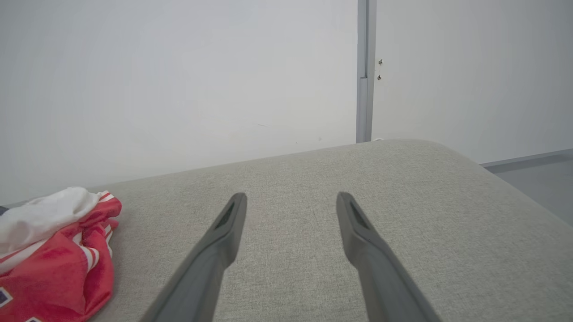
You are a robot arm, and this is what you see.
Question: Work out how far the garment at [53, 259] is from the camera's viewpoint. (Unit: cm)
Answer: About 18.6 cm.

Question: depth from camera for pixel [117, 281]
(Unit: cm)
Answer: Estimated at 22.5 cm.

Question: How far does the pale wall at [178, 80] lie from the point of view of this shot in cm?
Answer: About 51.3 cm from the camera.

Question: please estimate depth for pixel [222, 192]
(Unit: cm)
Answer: About 33.8 cm from the camera.

